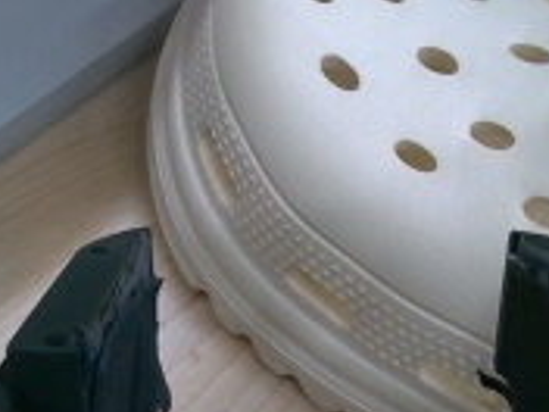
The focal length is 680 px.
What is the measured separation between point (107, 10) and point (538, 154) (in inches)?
5.27

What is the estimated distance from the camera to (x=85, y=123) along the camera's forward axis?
0.199 meters

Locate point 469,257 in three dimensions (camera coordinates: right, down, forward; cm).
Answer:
(3.9, 1.0, 13.4)

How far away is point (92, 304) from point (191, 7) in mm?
119

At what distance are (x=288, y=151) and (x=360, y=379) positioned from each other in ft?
0.182

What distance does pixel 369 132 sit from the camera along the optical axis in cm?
14.4

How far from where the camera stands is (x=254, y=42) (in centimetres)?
15.0

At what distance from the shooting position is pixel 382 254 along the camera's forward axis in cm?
14.0

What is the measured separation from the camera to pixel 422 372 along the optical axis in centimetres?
14.6

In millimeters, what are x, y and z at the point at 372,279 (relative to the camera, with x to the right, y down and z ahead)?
(21, 16, 142)

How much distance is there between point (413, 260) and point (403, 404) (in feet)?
0.125

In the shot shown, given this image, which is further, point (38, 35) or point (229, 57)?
point (38, 35)

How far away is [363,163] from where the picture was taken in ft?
0.465

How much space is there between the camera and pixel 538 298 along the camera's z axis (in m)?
0.090

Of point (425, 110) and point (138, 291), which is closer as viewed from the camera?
point (138, 291)

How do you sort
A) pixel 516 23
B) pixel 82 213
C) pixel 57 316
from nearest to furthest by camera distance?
1. pixel 57 316
2. pixel 516 23
3. pixel 82 213

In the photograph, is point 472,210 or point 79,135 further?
point 79,135

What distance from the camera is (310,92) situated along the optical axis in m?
0.147

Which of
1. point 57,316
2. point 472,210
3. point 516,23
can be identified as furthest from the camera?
point 516,23

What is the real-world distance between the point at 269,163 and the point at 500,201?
4.8 centimetres

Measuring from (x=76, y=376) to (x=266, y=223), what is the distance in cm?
8.7

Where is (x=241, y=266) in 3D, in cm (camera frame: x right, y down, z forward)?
(-0.8, 1.5, 16.2)

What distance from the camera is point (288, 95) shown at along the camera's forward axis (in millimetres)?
147
